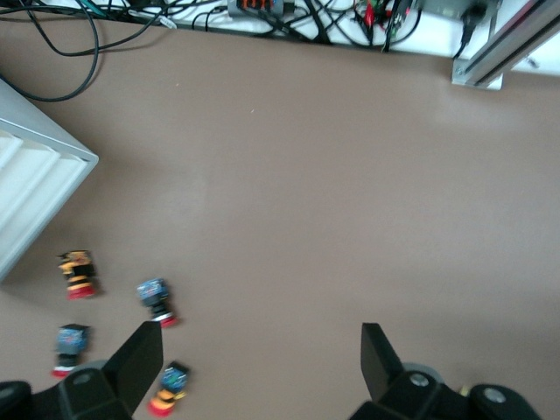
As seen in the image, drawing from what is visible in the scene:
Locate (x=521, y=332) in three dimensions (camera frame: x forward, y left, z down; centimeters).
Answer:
(53.5, -38.0, 18.8)

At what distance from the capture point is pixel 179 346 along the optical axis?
0.56m

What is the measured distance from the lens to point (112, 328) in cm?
56.1

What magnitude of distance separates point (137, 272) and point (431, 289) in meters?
0.48

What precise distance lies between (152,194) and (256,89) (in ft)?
0.82

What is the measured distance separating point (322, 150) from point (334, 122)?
52 millimetres

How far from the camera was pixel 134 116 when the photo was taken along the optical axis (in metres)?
0.58

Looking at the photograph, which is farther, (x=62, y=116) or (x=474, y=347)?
(x=62, y=116)

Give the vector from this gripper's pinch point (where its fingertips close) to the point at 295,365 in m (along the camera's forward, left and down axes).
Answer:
(0.382, -0.031, 0.183)

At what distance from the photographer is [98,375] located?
0.11 metres

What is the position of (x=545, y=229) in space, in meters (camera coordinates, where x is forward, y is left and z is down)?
(0.543, -0.425, 0.026)

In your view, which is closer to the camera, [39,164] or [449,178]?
[39,164]

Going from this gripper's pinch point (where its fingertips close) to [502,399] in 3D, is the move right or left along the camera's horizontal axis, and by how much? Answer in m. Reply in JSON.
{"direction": "right", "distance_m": 0.071}

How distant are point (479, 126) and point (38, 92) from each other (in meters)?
0.76

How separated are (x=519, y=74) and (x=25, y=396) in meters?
0.71

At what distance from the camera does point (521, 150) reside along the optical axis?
1.809 ft

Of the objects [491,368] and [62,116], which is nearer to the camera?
[491,368]

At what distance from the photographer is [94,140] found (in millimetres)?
580

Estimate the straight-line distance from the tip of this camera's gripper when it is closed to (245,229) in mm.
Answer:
402

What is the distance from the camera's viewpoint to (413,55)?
566 millimetres

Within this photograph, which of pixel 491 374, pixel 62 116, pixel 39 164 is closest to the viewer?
pixel 39 164

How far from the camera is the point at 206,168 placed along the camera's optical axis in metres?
0.57

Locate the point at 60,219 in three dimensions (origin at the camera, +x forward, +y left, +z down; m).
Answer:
(0.576, 0.380, 0.009)

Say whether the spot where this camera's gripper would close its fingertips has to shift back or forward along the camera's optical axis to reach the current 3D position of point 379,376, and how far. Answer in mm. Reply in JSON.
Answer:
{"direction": "back", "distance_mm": 43}

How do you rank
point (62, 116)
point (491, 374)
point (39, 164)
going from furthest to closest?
point (62, 116)
point (491, 374)
point (39, 164)

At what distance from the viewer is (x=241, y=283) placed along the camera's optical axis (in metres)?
0.56

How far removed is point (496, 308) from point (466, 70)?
0.39m
